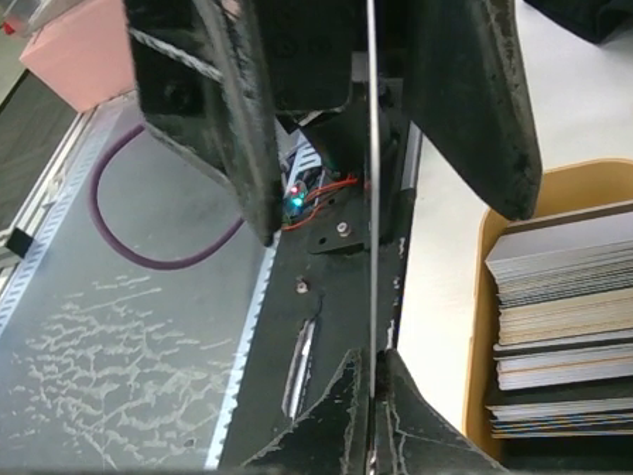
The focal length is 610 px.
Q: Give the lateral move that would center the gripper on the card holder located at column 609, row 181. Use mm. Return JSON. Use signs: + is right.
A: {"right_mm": 128}
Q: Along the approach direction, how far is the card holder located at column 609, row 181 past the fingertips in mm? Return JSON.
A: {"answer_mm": 177}
